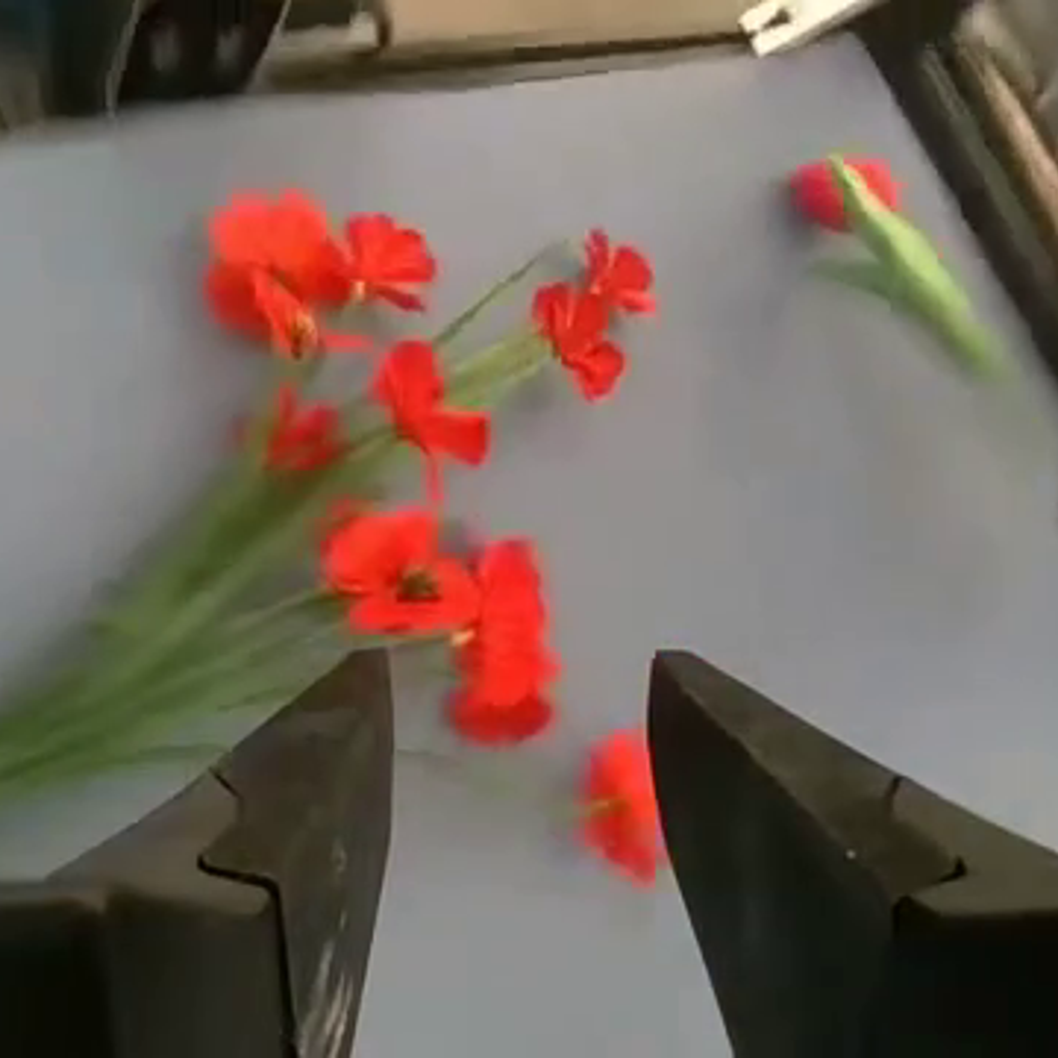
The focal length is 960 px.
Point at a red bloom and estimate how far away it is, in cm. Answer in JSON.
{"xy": [618, 780], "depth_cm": 24.5}
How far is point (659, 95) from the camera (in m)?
0.38
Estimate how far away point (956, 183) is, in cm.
49.2
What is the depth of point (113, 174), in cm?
23.2
